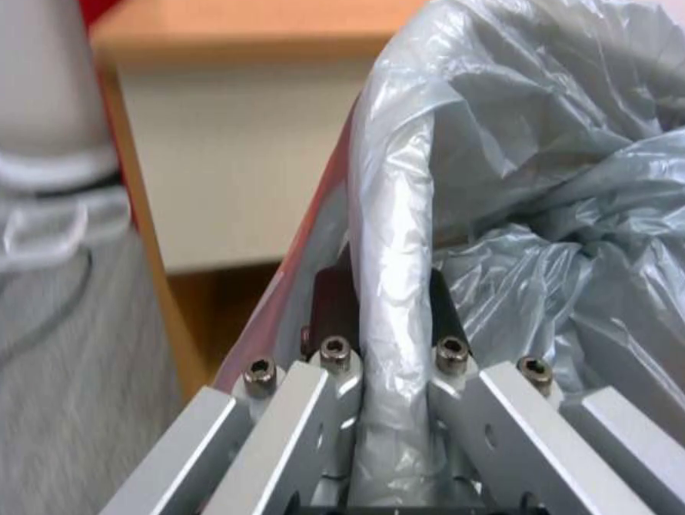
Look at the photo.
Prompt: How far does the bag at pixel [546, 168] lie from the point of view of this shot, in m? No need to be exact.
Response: 0.15 m

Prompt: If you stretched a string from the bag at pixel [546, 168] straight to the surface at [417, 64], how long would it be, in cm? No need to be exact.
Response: 8 cm

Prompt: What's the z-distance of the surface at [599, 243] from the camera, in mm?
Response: 168 mm

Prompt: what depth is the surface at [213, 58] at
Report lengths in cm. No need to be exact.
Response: 27 cm

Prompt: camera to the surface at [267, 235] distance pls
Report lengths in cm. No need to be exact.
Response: 36 cm

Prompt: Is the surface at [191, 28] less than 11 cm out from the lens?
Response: no

